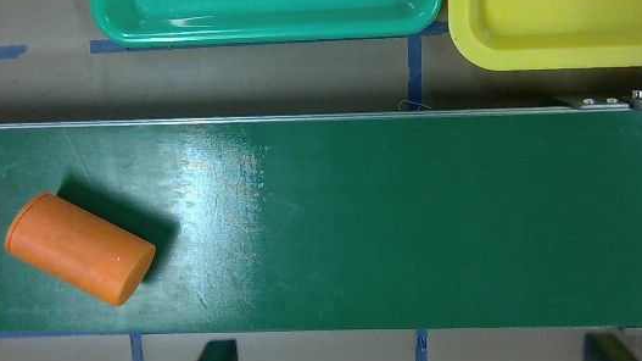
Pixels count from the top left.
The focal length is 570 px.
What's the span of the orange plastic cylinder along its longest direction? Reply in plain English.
The real-world length of the orange plastic cylinder comes to approximately 8.8cm.

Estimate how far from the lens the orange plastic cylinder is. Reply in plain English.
The image puts the orange plastic cylinder at a depth of 36.7cm.

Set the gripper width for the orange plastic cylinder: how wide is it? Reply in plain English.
From the image, the width of the orange plastic cylinder is estimated at 4.4cm.

